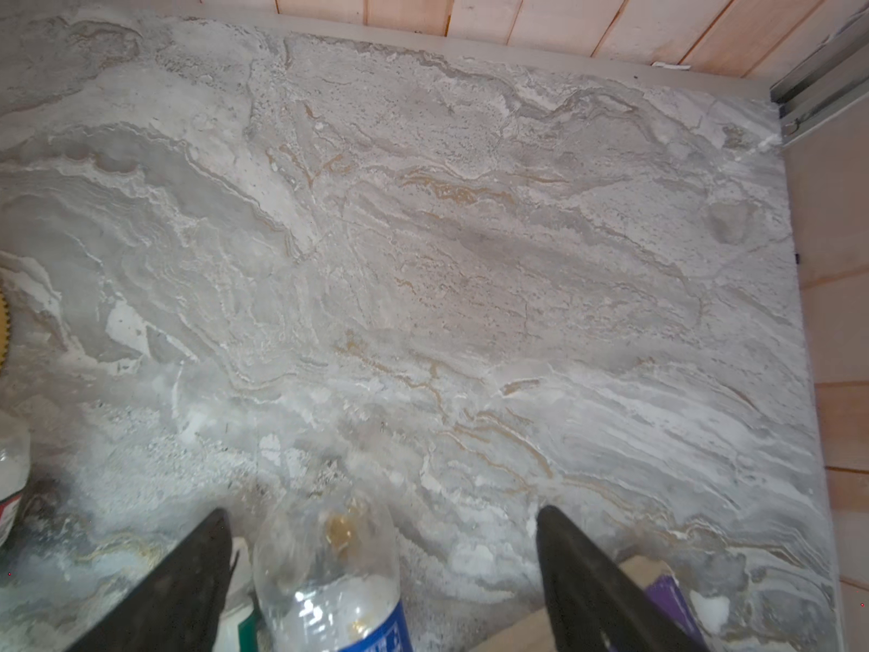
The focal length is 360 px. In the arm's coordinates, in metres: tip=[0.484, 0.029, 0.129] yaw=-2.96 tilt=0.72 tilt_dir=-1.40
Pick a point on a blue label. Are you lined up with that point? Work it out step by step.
Blue label: at (392, 630)
Where the gripper would land if it went straight down: (376, 469)
Offset right in the picture ≈ 0.007 m
Offset up in the picture ≈ -0.057 m
Picture right, in the arm's axes = (cos(yaw), sin(yaw)) = (cos(-2.96), sin(-2.96)) = (-0.984, -0.181)
Picture up, in the arm's axes = (-sin(yaw), cos(yaw)) = (0.181, -0.984)
Move = offset right × picture right + offset up × picture up = 0.007 × (-0.984, -0.181) + (-0.057) × (0.181, -0.984) = (-0.017, 0.055) m
New position = tip + move = (0.484, 0.029) + (-0.017, 0.055) = (0.467, 0.084) m
Distance to move = √((-0.017)² + 0.055²) = 0.058 m
Lined up (within 0.02 m)? 0.058 ≥ 0.02, so no
